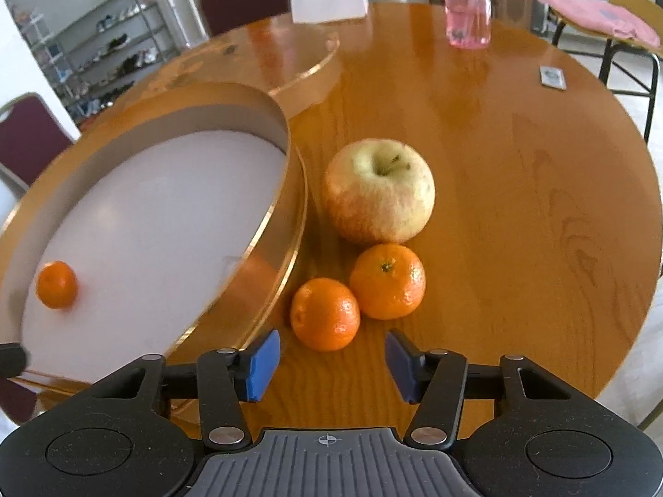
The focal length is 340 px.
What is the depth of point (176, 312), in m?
0.24
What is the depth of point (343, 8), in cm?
57.4
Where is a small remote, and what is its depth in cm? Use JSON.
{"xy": [552, 77], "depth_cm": 36.6}
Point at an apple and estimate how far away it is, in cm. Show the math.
Location: (379, 192)
Edges: (323, 193), (435, 190)
Size in pixels = √((435 - 323)² + (193 - 190)²) = 112 px
Real size ≈ 7.3 cm
Distance = focal length · real size / size in pixels = 340 · 7.3 / 112 = 22.2 cm
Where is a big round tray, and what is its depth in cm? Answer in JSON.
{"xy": [291, 225], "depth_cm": 20.5}
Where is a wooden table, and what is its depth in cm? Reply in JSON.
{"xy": [507, 162], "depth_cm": 28.7}
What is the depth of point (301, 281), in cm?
22.9
